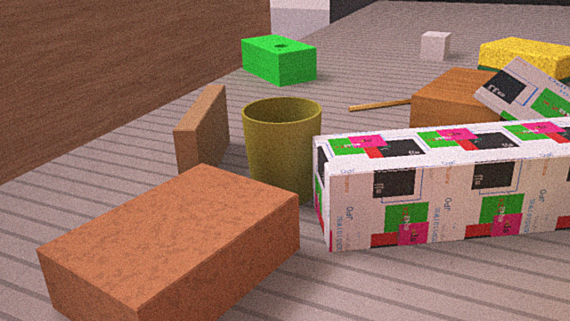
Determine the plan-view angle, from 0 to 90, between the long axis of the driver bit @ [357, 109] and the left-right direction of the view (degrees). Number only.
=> 16
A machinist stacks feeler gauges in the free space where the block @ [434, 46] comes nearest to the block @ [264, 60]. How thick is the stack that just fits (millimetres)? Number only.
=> 163
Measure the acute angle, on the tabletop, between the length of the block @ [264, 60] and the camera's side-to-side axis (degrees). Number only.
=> 60
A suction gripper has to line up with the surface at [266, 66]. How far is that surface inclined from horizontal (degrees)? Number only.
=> 90
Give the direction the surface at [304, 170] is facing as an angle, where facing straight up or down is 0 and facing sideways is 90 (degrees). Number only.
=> 85
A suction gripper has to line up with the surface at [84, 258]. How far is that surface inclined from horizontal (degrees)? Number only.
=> 0
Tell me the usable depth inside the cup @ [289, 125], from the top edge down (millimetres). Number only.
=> 58
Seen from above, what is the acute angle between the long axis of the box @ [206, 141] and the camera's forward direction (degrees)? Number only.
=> 6
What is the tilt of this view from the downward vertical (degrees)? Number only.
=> 65
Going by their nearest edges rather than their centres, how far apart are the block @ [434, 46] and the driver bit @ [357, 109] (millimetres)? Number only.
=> 168
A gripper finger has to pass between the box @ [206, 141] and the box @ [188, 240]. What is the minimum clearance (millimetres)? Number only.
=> 18
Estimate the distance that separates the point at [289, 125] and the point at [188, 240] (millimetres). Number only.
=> 99
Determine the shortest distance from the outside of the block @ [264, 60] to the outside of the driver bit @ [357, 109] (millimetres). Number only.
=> 108
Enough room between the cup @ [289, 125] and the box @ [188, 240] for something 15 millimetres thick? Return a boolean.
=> True
